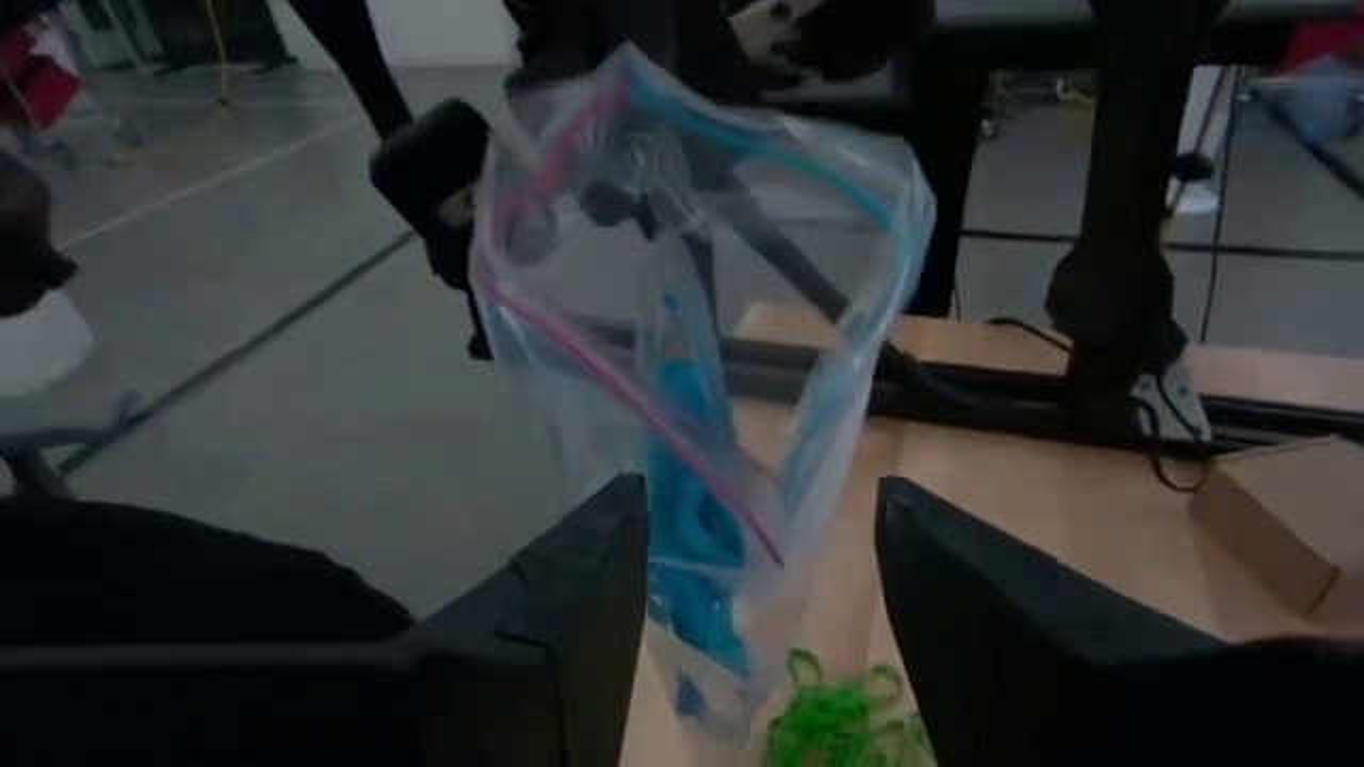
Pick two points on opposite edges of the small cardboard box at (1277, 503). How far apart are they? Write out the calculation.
Real size ≈ 10.9 cm
Endpoints: (1277, 446), (1277, 595)
Apparent size = 595 - 446 = 149 px
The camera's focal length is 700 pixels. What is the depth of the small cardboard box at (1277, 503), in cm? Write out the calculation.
Distance = focal length · real size / apparent size = 700 · 10.9 / 149 = 51.2 cm
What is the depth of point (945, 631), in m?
0.08
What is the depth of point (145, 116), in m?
4.60
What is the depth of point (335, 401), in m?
1.93
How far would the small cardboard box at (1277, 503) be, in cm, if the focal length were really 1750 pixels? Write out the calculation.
Distance = focal length · real size / apparent size = 1750 · 10.9 / 149 = 128.0 cm
